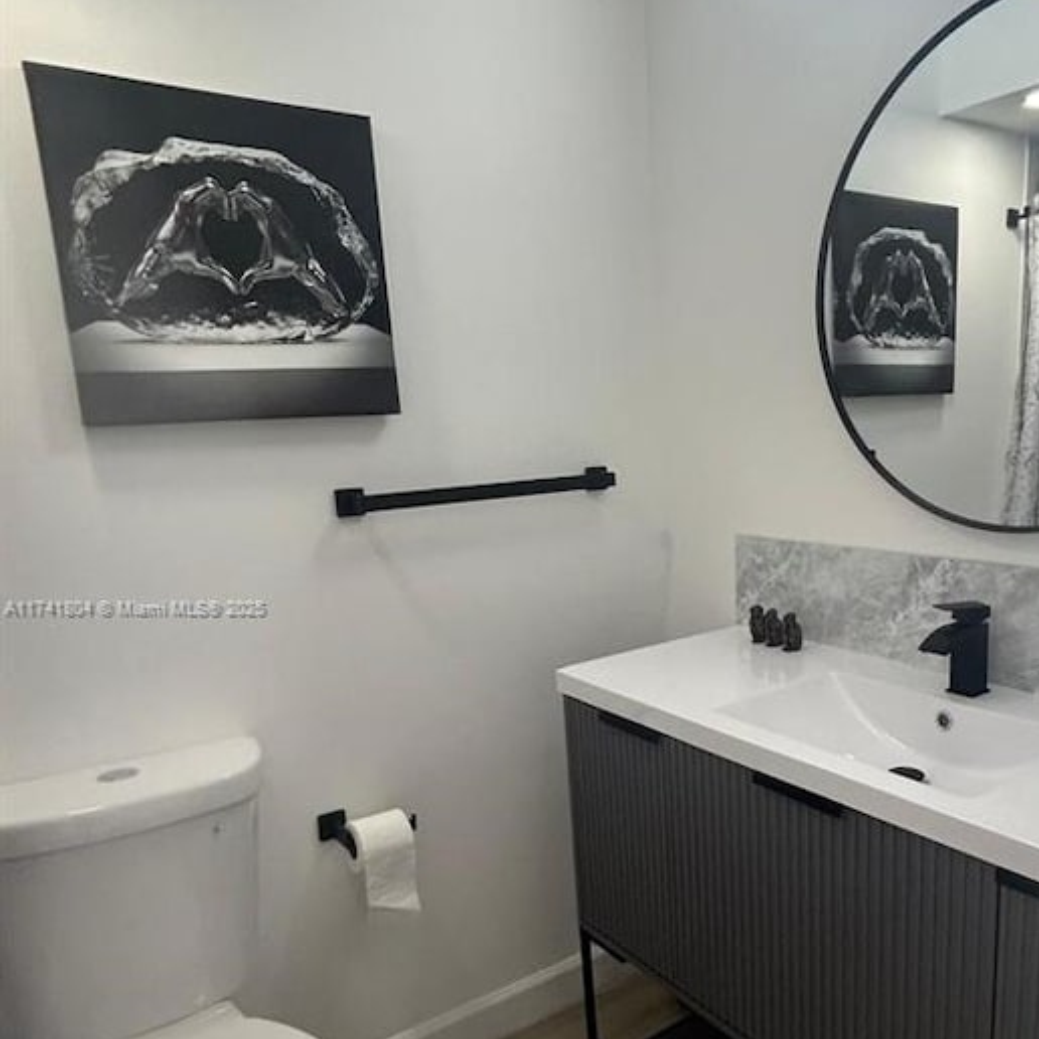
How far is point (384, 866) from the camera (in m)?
1.82
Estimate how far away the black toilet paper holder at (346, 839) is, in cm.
184.4
